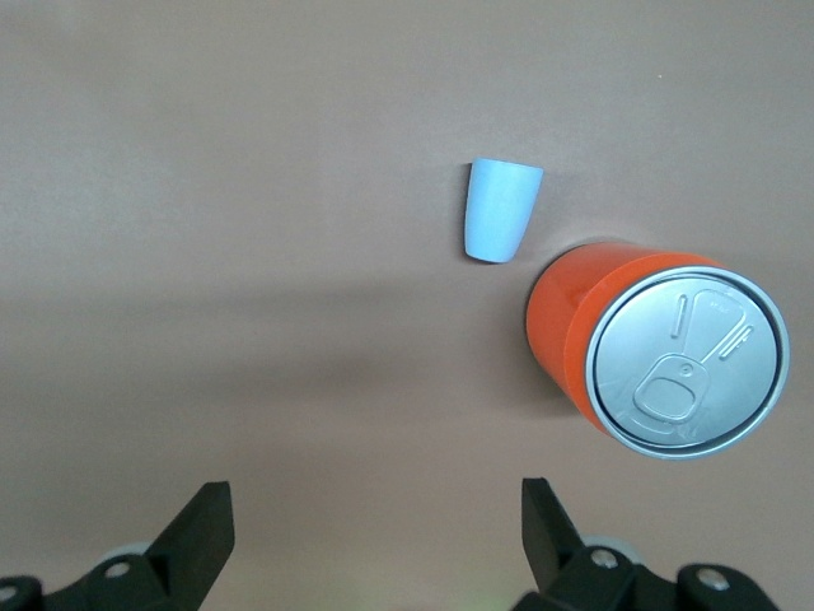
1. Which would need a smaller patch of clear table to be put down, the orange can at x=665, y=344 or the light-blue cup at x=504, y=187? Return JSON.
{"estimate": "the light-blue cup"}
2. Using top-left origin pixel coordinates, which of the light-blue cup at x=504, y=187 or the orange can at x=665, y=344 has the minimum vertical coordinate? Return JSON.
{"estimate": "the light-blue cup"}
3. Suppose you tipped the photo onto its side so its top edge faced right. Which of the light-blue cup at x=504, y=187 or the orange can at x=665, y=344 would sit nearer the right edge? Return JSON.
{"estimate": "the light-blue cup"}
4. Would making a life-size cutout of the orange can at x=665, y=344 as large as the light-blue cup at x=504, y=187 really is require scaling it down? Return JSON.
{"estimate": "yes"}
5. If the light-blue cup at x=504, y=187 and the orange can at x=665, y=344 were packed into a tray keeping their left-to-right order from the photo, which end would the light-blue cup at x=504, y=187 go in, right or left? Return JSON.
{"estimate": "left"}
6. Does moving the light-blue cup at x=504, y=187 a short way to the right in the image take it farther from the orange can at x=665, y=344? Return JSON.
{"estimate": "no"}
